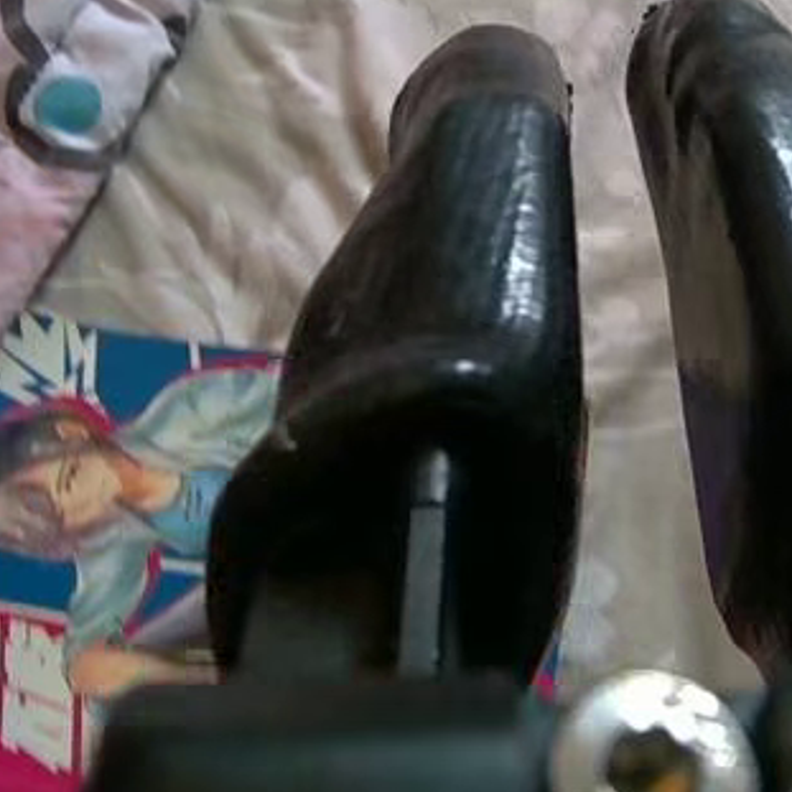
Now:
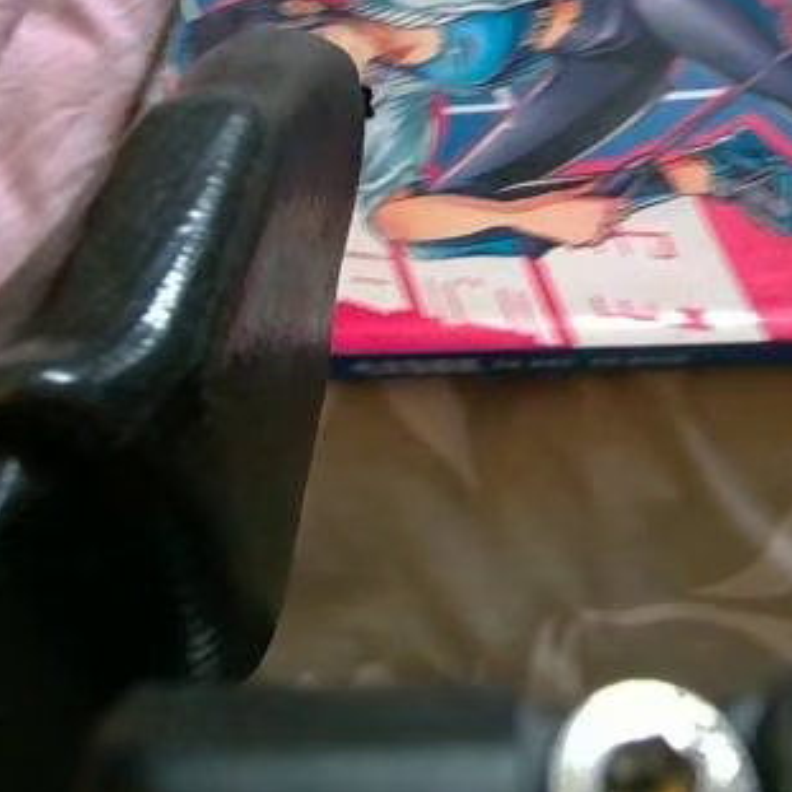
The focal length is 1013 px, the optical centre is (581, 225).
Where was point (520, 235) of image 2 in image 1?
hidden
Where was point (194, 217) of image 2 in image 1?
moved
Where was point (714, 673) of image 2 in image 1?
out of view
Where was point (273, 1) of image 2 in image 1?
[50, 421]
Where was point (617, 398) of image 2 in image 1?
out of view
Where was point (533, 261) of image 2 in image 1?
hidden
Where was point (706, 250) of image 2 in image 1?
hidden
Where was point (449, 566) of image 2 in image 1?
out of view
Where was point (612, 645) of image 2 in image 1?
out of view
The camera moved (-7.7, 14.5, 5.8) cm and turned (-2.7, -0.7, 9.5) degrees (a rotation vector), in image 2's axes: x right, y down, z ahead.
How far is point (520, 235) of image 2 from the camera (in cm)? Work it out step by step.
Same point in image 1: hidden, so can't triangulate
Depth by eye ≈ 25.1 cm
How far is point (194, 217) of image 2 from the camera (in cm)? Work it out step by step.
Same point in image 1: it moved, so can't triangulate
Depth by eye ≈ 6.1 cm
